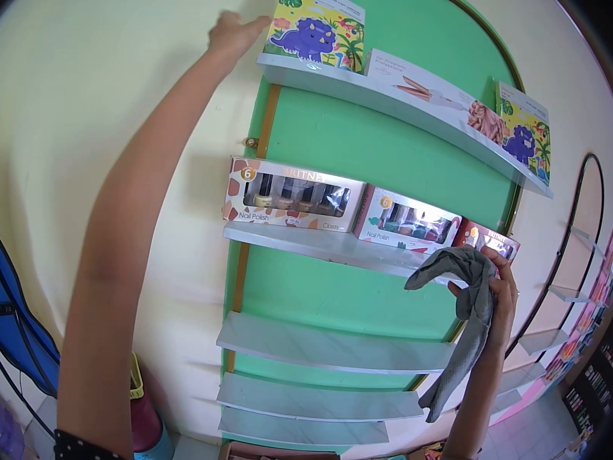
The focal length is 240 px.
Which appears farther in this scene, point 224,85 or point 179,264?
point 179,264

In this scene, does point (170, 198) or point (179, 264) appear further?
point (179, 264)

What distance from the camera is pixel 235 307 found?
47.2 cm

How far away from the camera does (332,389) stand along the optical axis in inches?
22.21

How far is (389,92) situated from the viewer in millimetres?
258

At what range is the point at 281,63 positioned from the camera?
23.9cm

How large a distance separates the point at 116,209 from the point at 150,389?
89.1 centimetres

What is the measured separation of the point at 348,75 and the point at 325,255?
24.3 cm

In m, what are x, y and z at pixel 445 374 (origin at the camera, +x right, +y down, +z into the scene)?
(0.150, 0.148, 0.180)

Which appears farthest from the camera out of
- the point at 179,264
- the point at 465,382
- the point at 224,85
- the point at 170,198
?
the point at 179,264

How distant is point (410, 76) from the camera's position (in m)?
0.28

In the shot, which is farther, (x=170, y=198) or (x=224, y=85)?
(x=170, y=198)

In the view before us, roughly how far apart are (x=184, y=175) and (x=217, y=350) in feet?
1.46

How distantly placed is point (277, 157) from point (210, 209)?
16.1cm

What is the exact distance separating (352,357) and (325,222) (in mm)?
275

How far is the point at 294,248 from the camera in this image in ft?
1.04

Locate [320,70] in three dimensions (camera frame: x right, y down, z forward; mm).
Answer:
(22, -198, 243)

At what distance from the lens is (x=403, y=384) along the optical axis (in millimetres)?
604

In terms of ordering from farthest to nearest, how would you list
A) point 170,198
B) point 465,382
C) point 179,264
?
1. point 179,264
2. point 170,198
3. point 465,382

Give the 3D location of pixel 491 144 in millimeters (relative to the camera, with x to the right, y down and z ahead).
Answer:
(293, -136, 267)

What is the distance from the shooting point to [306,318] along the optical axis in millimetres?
495

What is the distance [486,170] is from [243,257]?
0.56m

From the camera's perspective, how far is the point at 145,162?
141mm
